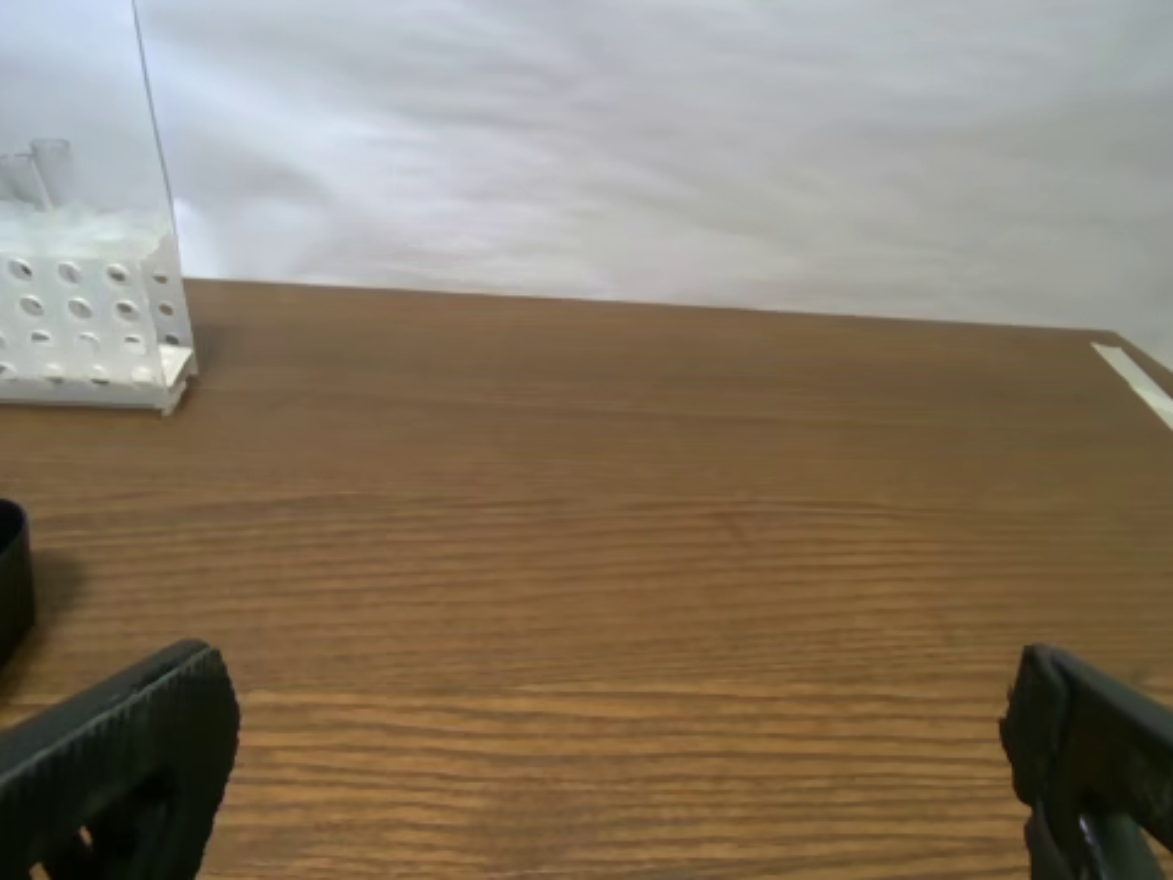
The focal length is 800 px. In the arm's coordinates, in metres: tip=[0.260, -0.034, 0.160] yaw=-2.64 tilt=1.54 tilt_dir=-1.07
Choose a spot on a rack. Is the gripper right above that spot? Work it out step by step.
Rack: pixel (10, 304)
Spot straight below the gripper: below the image
Offset right in the image ≈ -0.295 m
Offset up in the image ≈ 0.298 m
Image right, in the arm's axes = (cos(yaw), sin(yaw)) = (cos(-2.64), sin(-2.64)) = (-0.877, -0.481)
Image up, in the arm's axes = (-sin(yaw), cos(yaw)) = (0.481, -0.877)
Move = offset right × image right + offset up × image up = -0.295 × (-0.877, -0.481) + 0.298 × (0.481, -0.877) = (0.402, -0.119) m
Goal = tip + move = (0.260, -0.034) + (0.402, -0.119) = (0.662, -0.153) m
Distance to move = √(0.402² + (-0.119)²) = 0.419 m
Lined up (within 0.02 m)? 0.419 ≥ 0.02, so no
